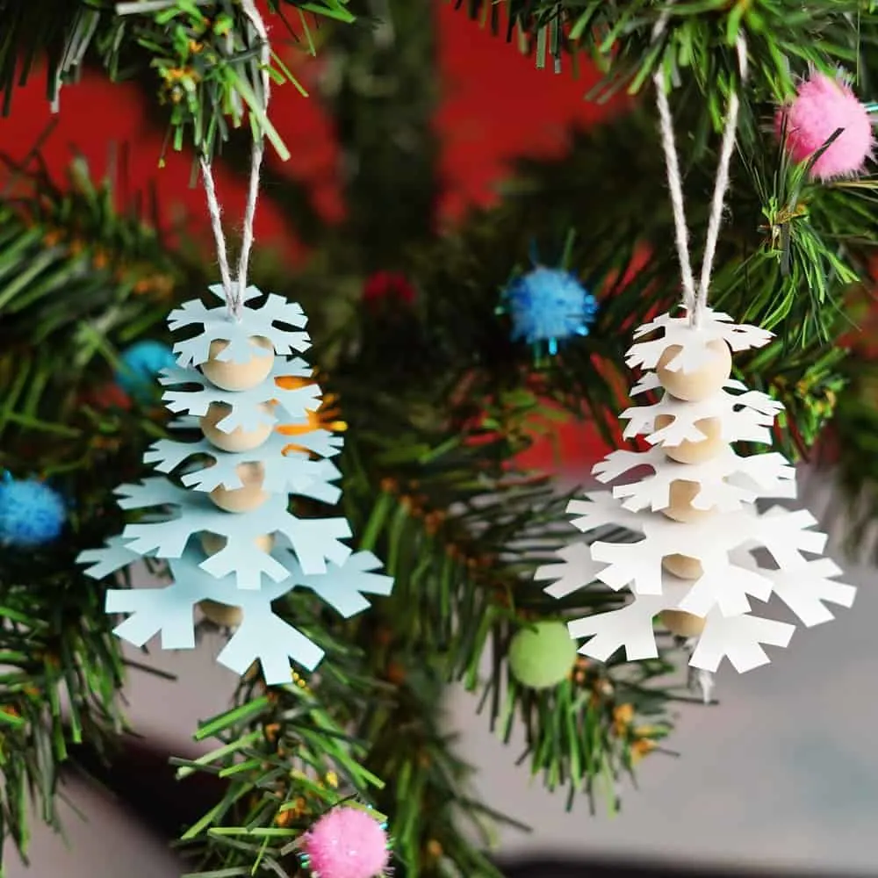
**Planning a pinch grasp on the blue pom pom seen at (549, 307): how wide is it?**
The blue pom pom seen at (549, 307) is approximately 1.0 inches in width.

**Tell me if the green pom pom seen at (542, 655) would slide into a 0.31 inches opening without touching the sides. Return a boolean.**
False

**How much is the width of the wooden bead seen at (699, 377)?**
A grasp on the wooden bead seen at (699, 377) requires a jaw opening of about 0.7 inches.

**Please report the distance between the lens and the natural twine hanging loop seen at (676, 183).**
From the viewpoint of this photo, the natural twine hanging loop seen at (676, 183) is 12.7 inches away.

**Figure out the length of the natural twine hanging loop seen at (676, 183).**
At its longest, the natural twine hanging loop seen at (676, 183) measures roughly 2.8 inches.

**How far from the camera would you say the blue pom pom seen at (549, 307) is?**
In camera coordinates, the blue pom pom seen at (549, 307) has a depth of 16.1 inches.

